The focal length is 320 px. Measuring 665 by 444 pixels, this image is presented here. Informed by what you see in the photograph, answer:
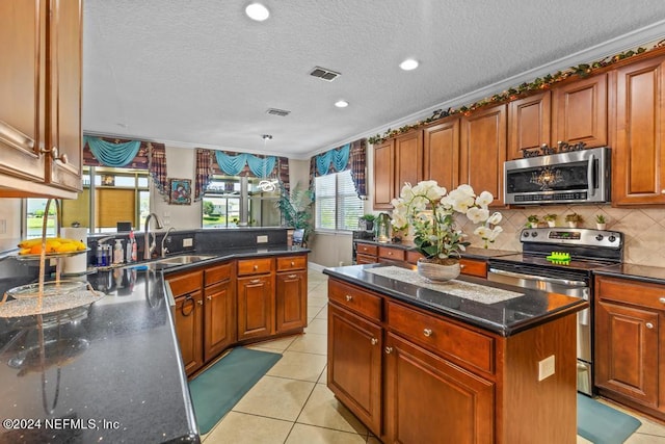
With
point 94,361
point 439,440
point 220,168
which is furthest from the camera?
point 220,168

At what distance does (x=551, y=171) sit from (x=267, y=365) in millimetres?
3002

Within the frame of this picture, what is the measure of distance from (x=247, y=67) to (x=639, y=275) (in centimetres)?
347

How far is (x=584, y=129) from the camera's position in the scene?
2.60 meters

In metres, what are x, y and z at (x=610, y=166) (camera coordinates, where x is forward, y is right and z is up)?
(2.46, 2.14, 0.42)

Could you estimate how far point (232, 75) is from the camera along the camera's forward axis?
126 inches

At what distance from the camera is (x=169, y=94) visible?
370cm

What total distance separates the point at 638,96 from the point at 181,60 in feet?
12.0

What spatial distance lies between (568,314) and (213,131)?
534 cm

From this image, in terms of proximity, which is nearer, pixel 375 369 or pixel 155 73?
pixel 375 369

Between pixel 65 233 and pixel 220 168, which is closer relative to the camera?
pixel 65 233

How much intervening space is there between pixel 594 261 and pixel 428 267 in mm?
1911

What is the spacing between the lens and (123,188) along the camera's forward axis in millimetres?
5797

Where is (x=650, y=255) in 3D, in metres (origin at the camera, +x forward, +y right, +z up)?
(2.45, 2.44, -0.25)

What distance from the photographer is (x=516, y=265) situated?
9.00ft

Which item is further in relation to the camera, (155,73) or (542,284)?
(155,73)

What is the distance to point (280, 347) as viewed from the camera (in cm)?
315

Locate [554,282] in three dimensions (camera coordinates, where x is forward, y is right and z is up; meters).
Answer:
(2.45, 1.70, -0.46)

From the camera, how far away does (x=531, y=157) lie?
115 inches

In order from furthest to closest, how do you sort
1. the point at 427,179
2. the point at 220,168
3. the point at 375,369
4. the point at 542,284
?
the point at 220,168
the point at 427,179
the point at 542,284
the point at 375,369

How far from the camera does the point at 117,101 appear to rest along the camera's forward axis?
3930 millimetres

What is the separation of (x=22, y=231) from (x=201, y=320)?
141 inches

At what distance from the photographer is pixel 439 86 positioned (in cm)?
348
